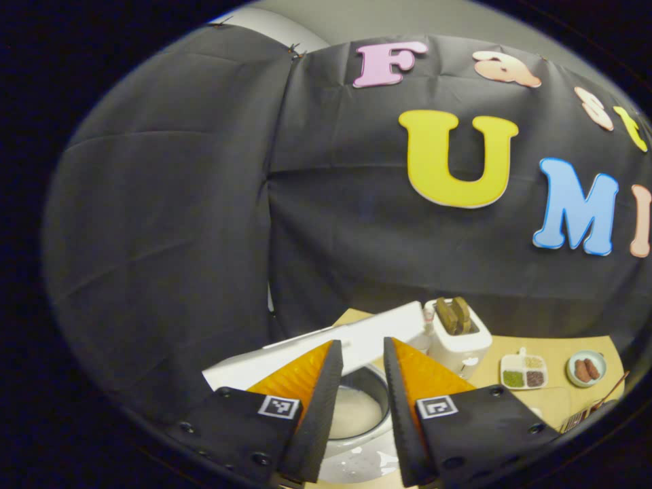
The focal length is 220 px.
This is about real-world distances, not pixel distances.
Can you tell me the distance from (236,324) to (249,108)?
0.957 meters

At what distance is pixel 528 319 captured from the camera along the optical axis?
1.482 feet

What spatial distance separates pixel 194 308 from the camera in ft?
2.080

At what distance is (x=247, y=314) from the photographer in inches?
31.84

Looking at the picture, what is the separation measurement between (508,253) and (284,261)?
0.843 metres

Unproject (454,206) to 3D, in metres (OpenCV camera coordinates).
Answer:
(0.361, -0.126, 0.529)

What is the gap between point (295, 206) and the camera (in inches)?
32.12

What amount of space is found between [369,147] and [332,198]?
0.233 meters

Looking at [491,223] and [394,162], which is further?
[394,162]

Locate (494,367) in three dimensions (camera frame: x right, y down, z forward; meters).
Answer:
(0.480, 0.427, 0.395)

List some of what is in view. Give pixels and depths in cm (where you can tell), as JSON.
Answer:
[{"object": "wooden table", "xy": [554, 401]}, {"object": "white toaster", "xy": [458, 334], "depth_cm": 40.9}, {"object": "chopstick holder", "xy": [574, 421]}, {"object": "wooden spoon", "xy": [608, 397]}, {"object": "round inner pot", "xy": [355, 411], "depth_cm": 33.3}]

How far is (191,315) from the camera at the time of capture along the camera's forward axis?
62.2 centimetres

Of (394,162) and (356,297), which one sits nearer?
(394,162)

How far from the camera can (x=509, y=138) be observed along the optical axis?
37.5 centimetres

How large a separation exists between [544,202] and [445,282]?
0.435 m

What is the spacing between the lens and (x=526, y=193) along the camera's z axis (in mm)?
399

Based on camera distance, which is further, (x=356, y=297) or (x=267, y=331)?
(x=267, y=331)

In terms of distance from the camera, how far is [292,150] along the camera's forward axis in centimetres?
76.2
